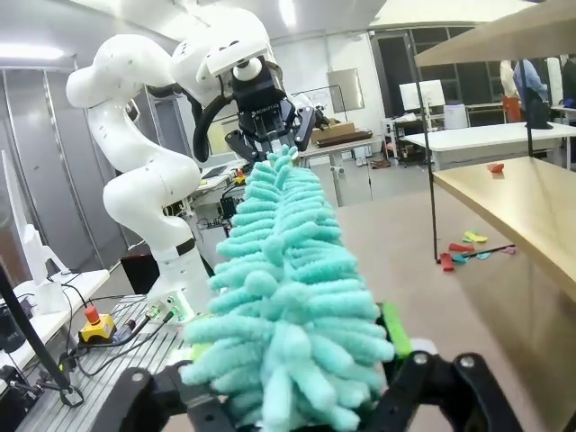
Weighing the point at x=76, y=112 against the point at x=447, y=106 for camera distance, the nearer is the point at x=76, y=112.
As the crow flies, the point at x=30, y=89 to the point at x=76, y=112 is 0.83 metres.
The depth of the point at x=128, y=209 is 0.64 metres.
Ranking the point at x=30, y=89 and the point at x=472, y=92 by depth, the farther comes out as the point at x=472, y=92.
